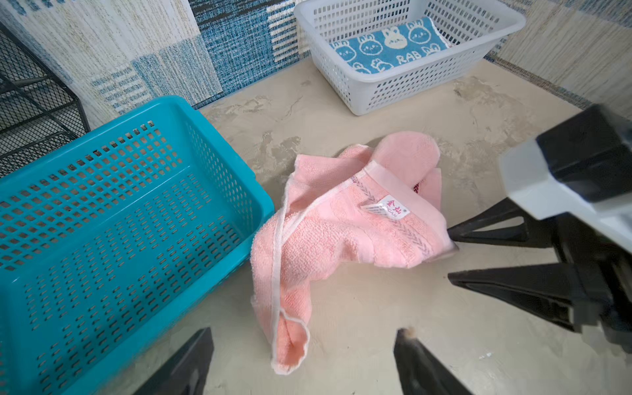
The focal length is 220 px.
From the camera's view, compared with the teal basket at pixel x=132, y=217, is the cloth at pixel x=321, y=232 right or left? Right.
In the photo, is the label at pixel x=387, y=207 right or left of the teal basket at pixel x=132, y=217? Right.
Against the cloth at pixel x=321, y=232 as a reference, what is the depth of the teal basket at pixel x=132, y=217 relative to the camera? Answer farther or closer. Farther.
